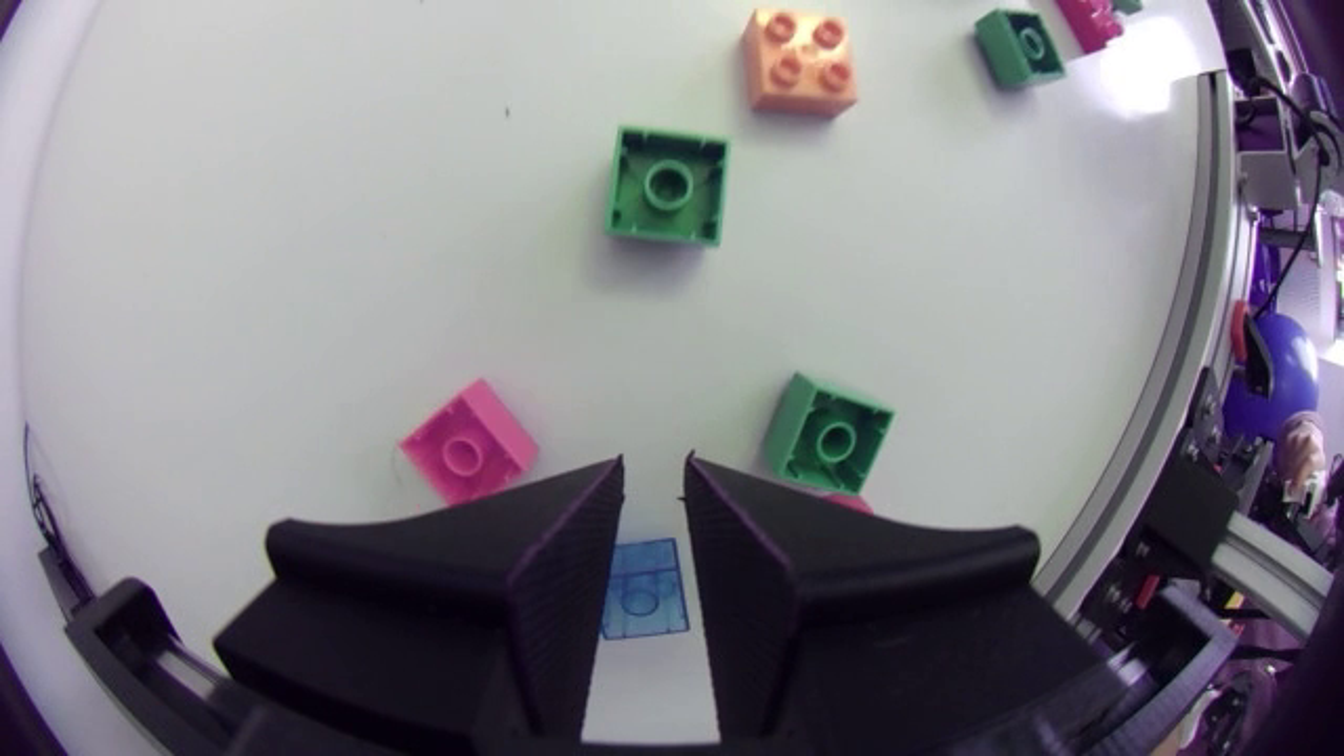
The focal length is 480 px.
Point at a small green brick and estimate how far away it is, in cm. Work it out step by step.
Position in the image: (668, 166)
Edge pixels: (611, 180), (723, 194)
Size in the image = sqrt((723 - 611)^2 + (194 - 180)^2) = 113 px
Real size ≈ 3.0 cm
Depth = focal length * real size / size in the image = 480 * 3.0 / 113 = 12.7 cm
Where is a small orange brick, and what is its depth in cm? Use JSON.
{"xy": [794, 43], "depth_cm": 11.5}
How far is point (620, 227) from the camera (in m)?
0.122
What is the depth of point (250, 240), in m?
0.136
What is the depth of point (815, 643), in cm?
3.9
